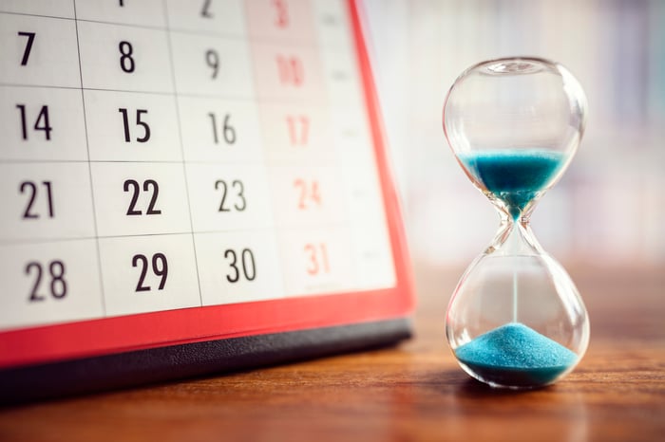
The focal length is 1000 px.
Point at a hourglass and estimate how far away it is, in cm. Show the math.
Location: (515, 268)
Edges: (512, 58), (518, 388)
Apparent size = √((518 − 512)² + (388 − 58)²) = 330 px
Actual size ≈ 9.6 cm
Depth = focal length × actual size ÷ apparent size = 1000 × 9.6 ÷ 330 = 29.1 cm
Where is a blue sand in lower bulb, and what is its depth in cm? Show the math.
Location: (516, 357)
Edges: (455, 352), (577, 360)
Apparent size = √((577 − 455)² + (360 − 352)²) = 122 px
Actual size ≈ 3.5 cm
Depth = focal length × actual size ÷ apparent size = 1000 × 3.5 ÷ 122 = 28.7 cm
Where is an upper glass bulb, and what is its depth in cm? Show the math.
Location: (514, 128)
Edges: (506, 213), (522, 58)
Apparent size = √((522 − 506)² + (213 − 58)²) = 156 px
Actual size ≈ 4.5 cm
Depth = focal length × actual size ÷ apparent size = 1000 × 4.5 ÷ 156 = 28.8 cm
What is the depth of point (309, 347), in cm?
31.8
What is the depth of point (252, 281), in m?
0.31
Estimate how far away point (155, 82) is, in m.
0.31
